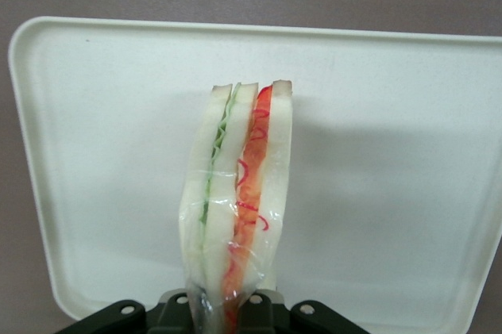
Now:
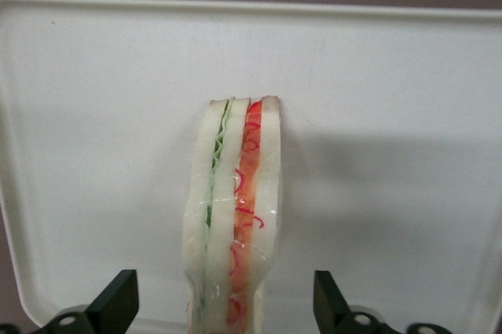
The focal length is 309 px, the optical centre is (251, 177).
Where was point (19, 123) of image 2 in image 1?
[53, 131]
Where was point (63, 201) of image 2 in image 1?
[94, 202]
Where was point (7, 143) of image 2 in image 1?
[42, 150]
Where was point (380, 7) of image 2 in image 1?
[383, 29]
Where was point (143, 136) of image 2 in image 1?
[170, 143]
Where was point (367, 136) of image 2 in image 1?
[370, 141]
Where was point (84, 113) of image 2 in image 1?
[115, 122]
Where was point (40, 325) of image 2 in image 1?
[72, 315]
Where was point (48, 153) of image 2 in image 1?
[80, 158]
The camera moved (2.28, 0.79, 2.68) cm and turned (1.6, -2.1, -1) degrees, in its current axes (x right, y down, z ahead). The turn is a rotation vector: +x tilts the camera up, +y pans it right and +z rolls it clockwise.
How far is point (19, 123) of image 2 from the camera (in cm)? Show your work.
Match in image 1: (53, 131)
Lens distortion: small
Corrected for the turn = (53, 131) rotated by (-1.6, 2.1, 1) degrees = (70, 137)
Disparity in x = 70 − 19 = 51 px
Pixels from centre = 70 − 251 = -181 px
Depth = (focal length × move right − pixels from centre × move ahead) / disparity = (309 × 2.28 − (-181) × 2.68) / 51 = (704.52 − (-485.08)) / 51 = 1189.6 / 51 = 23.3 cm
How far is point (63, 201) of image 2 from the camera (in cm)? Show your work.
Match in image 1: (94, 202)
Lens distortion: small
Corrected for the turn = (94, 202) rotated by (-1.6, 2.1, 1) degrees = (107, 208)
Disparity in x = 107 − 63 = 44 px
Pixels from centre = 107 − 251 = -144 px
Depth = (focal length × move right − pixels from centre × move ahead) / disparity = (309 × 2.28 − (-144) × 2.68) / 44 = (704.52 − (-385.92)) / 44 = 1090.44 / 44 = 24.8 cm
